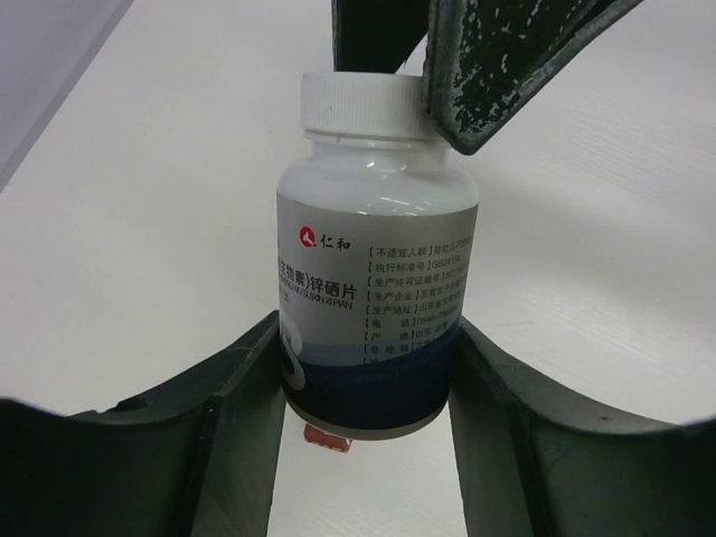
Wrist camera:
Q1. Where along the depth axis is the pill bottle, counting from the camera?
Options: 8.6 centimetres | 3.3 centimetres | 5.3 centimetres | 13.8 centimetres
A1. 8.6 centimetres

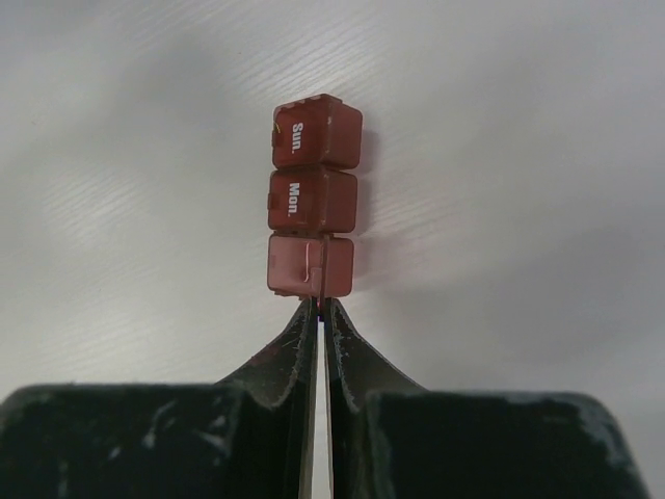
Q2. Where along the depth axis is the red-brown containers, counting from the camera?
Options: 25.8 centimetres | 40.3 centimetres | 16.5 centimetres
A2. 16.5 centimetres

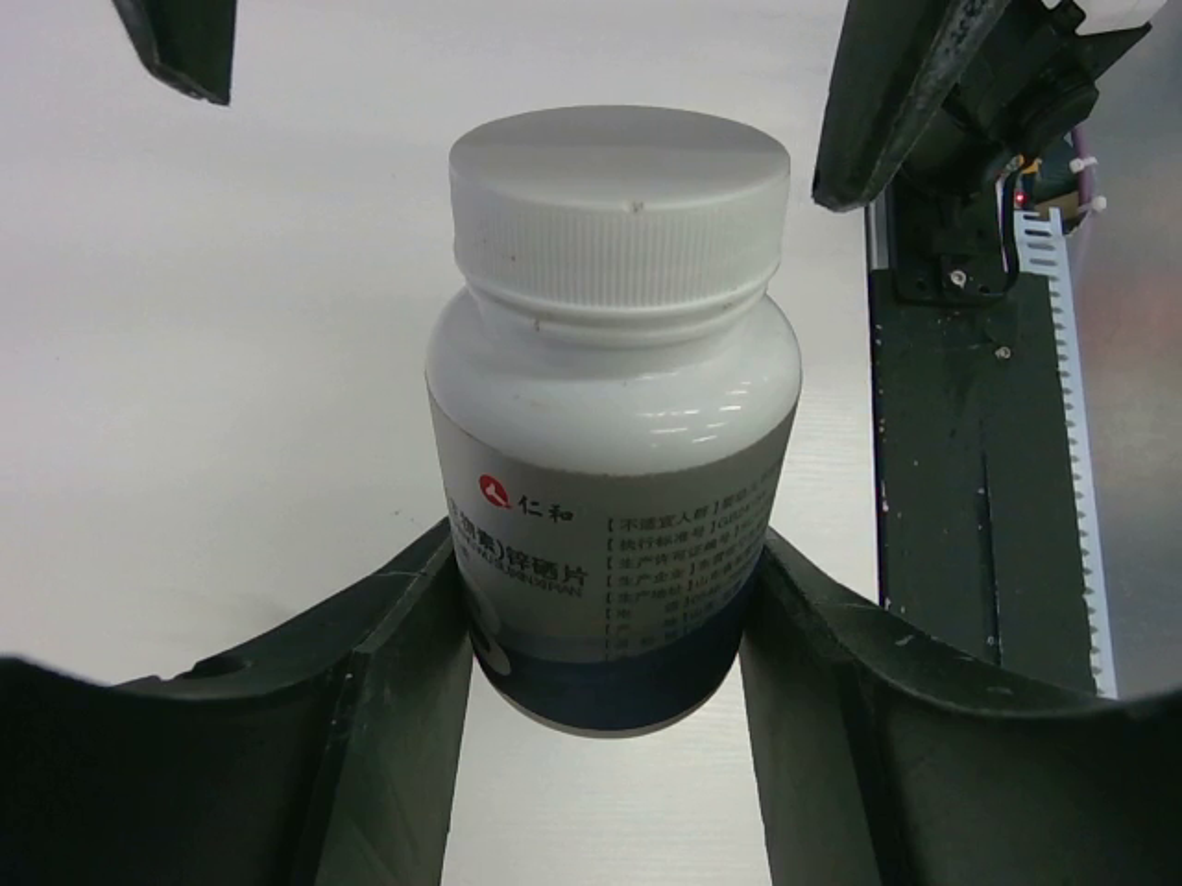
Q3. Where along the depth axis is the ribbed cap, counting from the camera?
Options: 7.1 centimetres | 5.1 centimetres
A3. 7.1 centimetres

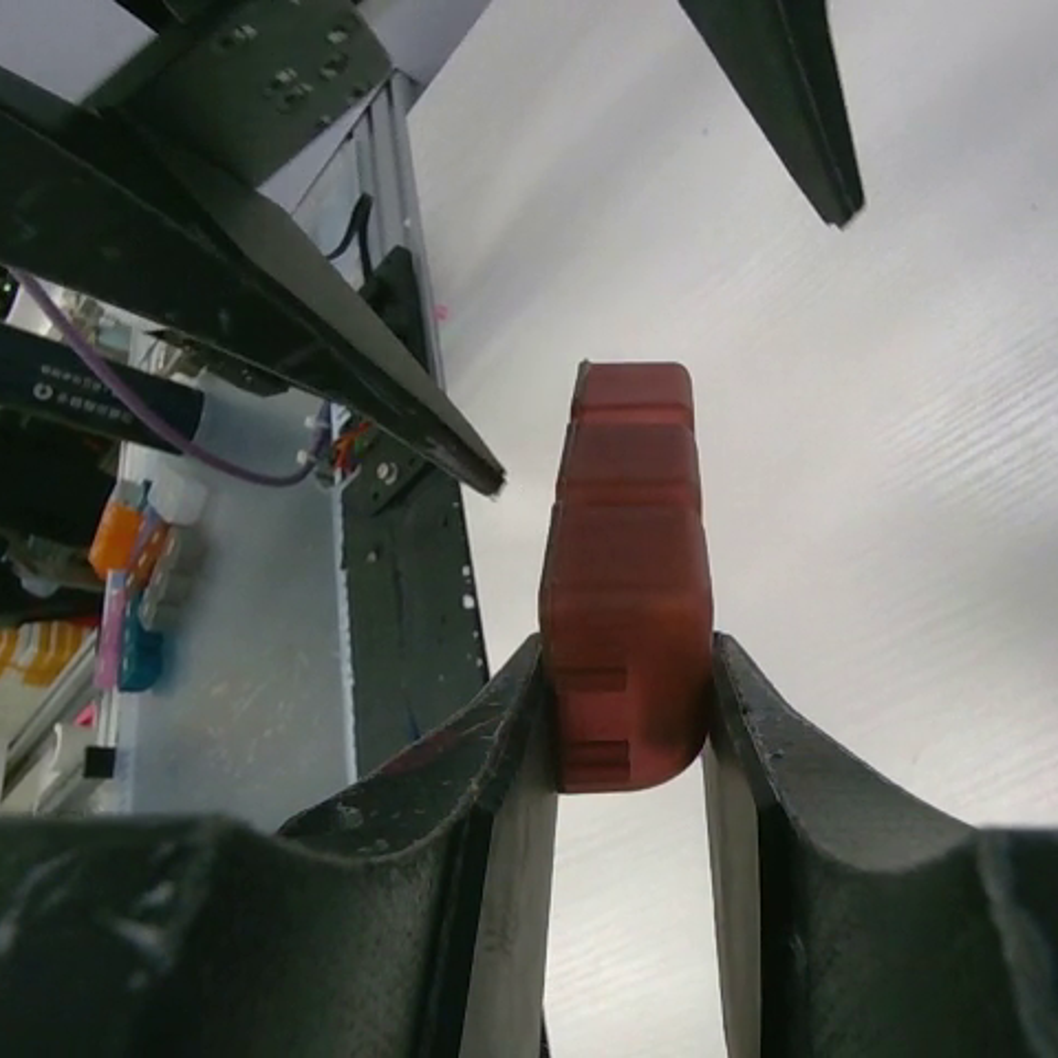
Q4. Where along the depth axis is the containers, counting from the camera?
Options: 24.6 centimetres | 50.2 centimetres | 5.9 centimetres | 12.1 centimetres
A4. 12.1 centimetres

